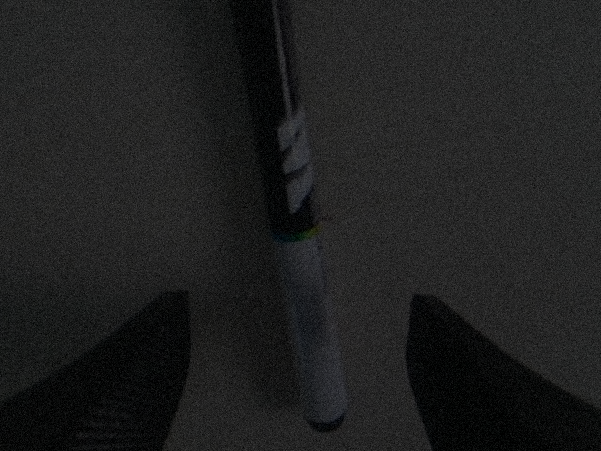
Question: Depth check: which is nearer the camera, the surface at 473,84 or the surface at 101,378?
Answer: the surface at 101,378

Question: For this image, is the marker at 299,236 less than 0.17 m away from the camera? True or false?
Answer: true

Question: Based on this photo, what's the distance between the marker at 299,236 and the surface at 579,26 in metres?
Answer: about 0.097 m

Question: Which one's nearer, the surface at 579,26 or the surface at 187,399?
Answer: the surface at 579,26

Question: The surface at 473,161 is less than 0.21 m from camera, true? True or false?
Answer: true

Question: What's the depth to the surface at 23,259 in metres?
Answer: about 0.151 m

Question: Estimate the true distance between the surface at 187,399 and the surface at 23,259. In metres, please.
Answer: about 0.073 m

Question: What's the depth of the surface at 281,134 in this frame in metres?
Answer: about 0.122 m

